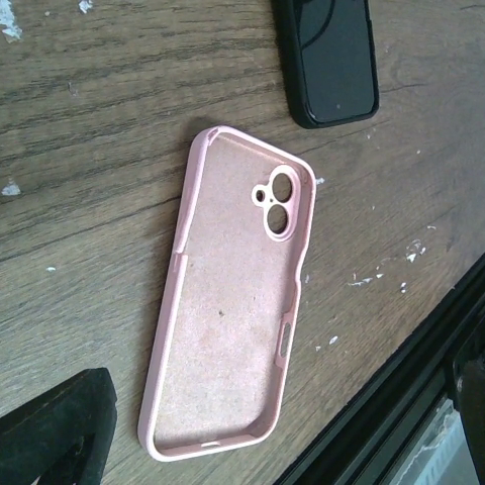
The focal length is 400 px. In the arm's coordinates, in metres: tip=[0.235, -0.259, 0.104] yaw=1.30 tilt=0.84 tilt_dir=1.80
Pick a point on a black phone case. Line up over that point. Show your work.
Black phone case: at (284, 15)
Going straight down, the gripper lands at: (124, 318)
Offset right in the image ≈ 0.083 m
Offset up in the image ≈ 0.146 m
Image right, in the arm's axes = (cos(yaw), sin(yaw)) = (cos(1.30), sin(1.30)) = (0.267, 0.964)
Image up, in the arm's axes = (-sin(yaw), cos(yaw)) = (-0.964, 0.267)
Move = offset right · image right + offset up · image up = 0.083 · (0.267, 0.964) + 0.146 · (-0.964, 0.267) = (-0.119, 0.119) m
Goal = tip + move = (0.235, -0.259) + (-0.119, 0.119) = (0.116, -0.140) m
Length of the move = √((-0.119)² + 0.119²) = 0.168 m
Lined up before the move (within 0.02 m)? 0.168 ≥ 0.02, so no
